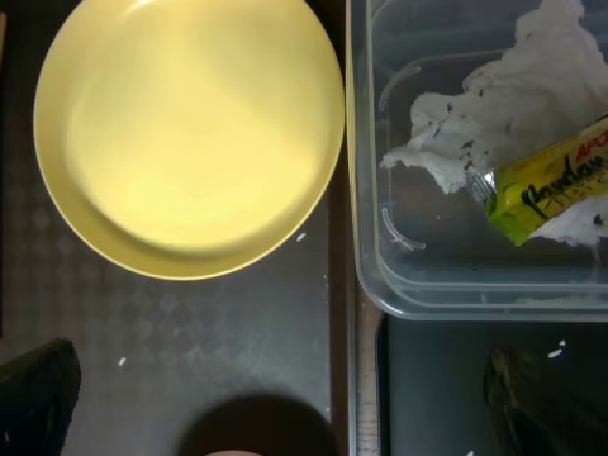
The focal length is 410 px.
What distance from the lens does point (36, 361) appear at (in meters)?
0.078

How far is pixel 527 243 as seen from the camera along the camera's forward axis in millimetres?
227

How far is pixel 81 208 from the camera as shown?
24.2 cm

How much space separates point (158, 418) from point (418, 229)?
0.644ft

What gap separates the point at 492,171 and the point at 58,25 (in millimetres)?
275

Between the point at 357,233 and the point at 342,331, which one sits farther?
the point at 342,331

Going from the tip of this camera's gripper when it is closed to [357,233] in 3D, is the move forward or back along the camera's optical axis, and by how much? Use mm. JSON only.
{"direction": "forward", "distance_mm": 53}

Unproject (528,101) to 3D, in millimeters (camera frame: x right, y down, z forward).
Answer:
(114, -64, 215)

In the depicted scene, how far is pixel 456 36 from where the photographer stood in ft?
0.736

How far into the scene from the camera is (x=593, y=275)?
0.225 meters

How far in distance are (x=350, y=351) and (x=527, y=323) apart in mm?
98

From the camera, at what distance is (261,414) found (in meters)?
0.247

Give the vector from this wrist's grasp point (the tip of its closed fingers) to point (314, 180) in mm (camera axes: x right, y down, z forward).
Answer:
(12, -61, 137)

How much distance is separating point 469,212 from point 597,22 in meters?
0.108

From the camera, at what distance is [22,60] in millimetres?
256

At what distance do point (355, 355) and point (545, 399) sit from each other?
171 millimetres

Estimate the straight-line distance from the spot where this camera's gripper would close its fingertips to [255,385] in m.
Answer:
0.166

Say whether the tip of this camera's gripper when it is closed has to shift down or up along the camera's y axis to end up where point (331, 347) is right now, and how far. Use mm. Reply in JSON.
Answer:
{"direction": "down", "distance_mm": 36}

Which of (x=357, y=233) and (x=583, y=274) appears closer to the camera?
(x=357, y=233)

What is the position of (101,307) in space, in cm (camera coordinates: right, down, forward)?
(-13.0, 5.1, 25.5)

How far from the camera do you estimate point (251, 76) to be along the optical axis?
0.785 ft

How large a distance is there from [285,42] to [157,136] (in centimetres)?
9.4

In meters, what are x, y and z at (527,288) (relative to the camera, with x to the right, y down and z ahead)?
(0.121, 0.033, 0.230)

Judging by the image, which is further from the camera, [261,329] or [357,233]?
[261,329]

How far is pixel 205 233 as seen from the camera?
0.245 meters
